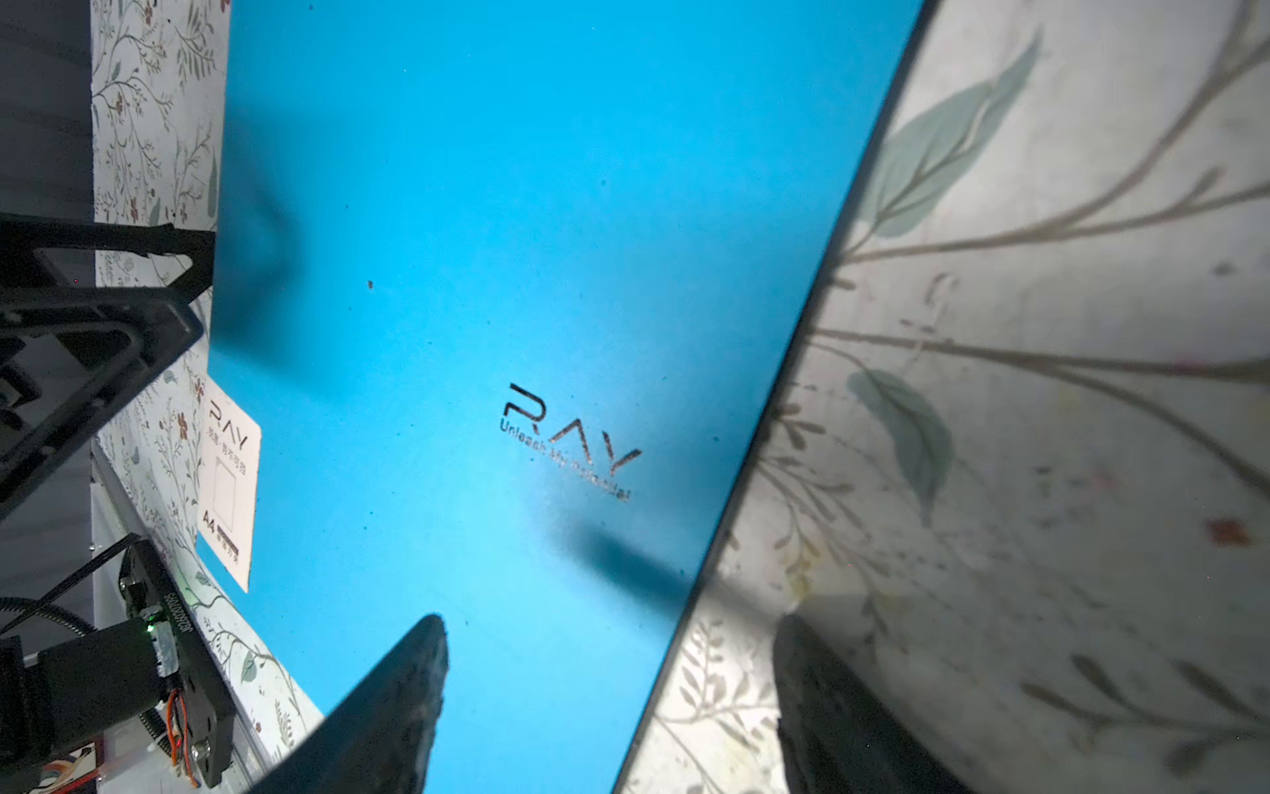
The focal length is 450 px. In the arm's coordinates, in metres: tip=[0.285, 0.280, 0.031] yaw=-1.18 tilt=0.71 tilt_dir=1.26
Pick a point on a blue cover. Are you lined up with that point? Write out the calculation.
Blue cover: at (531, 194)
Spot straight below the gripper: (647, 604)
Error right in the image ≈ -0.029 m
Error up in the image ≈ 0.096 m
Image right, in the arm's axes = (cos(yaw), sin(yaw)) = (cos(-1.18), sin(-1.18)) = (0.381, -0.925)
Image up, in the arm's axes = (-sin(yaw), cos(yaw)) = (0.925, 0.381)
Move = error right × image right + error up × image up = -0.029 × (0.381, -0.925) + 0.096 × (0.925, 0.381) = (0.078, 0.063) m
Target = tip + move = (0.285, 0.280) + (0.078, 0.063) = (0.363, 0.343) m
Distance to move = √(0.078² + 0.063²) = 0.100 m
Lined up (within 0.02 m)? 0.100 ≥ 0.02, so no
